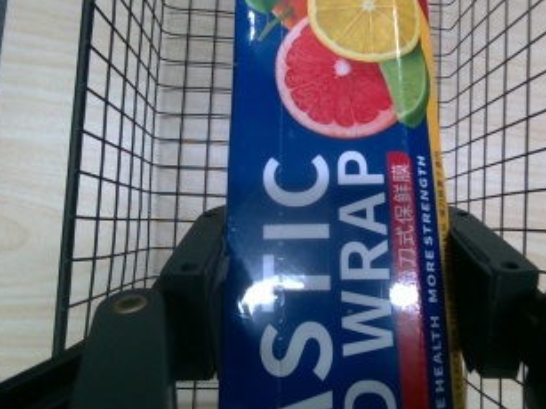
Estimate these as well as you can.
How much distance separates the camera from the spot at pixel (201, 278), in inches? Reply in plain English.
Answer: I'd estimate 3 in.
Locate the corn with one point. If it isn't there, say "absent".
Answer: absent
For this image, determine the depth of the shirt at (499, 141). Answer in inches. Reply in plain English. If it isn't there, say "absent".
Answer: absent
